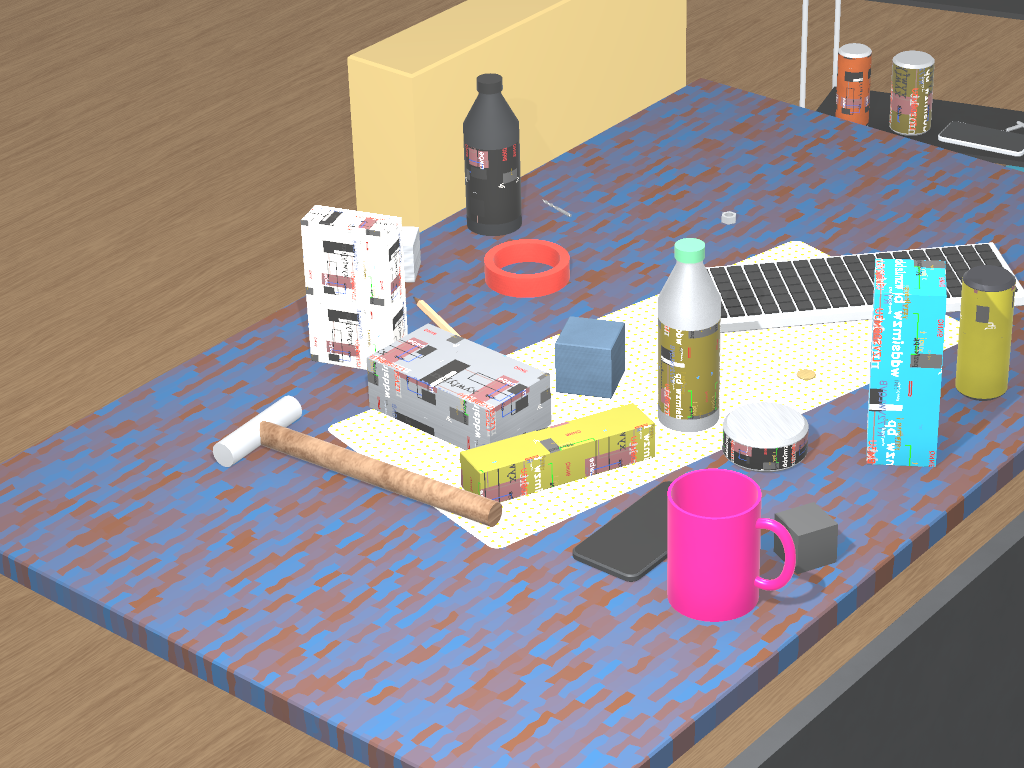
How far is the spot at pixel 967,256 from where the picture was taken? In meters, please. 2.89 m
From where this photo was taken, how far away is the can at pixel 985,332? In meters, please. 2.61 m
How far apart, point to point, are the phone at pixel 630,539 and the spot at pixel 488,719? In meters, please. 0.29 m
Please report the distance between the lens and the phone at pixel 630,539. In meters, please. 2.44 m
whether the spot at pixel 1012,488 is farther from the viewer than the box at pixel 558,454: yes
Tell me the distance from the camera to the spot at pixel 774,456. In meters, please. 2.53 m
